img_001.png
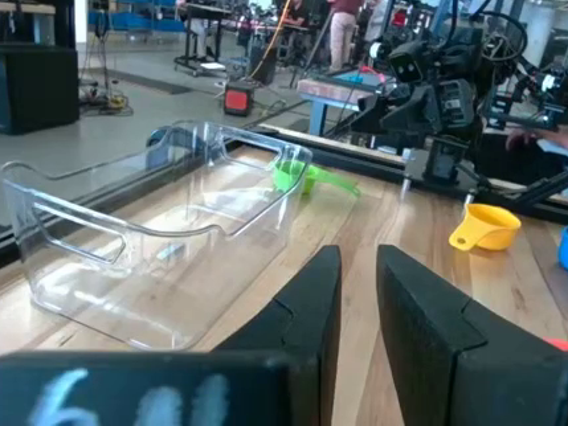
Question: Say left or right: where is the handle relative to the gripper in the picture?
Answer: left

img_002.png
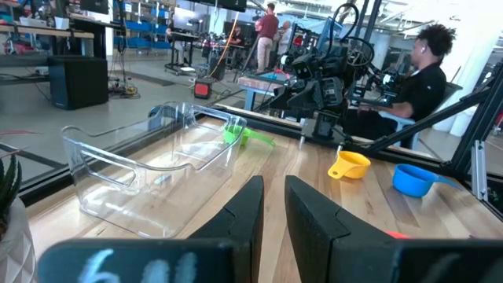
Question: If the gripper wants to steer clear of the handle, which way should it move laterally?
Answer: right

